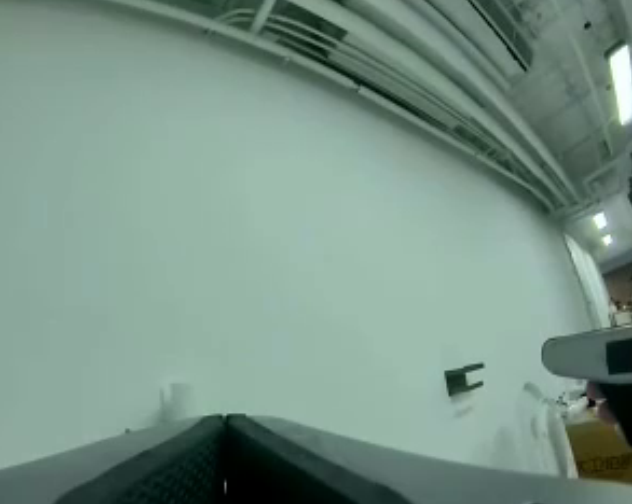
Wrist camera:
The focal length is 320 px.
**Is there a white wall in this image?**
Yes.

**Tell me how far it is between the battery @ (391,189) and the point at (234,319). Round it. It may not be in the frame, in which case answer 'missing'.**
missing

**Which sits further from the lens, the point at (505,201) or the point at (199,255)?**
The point at (505,201).

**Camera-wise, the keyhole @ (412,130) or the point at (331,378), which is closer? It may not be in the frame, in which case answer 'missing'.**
missing

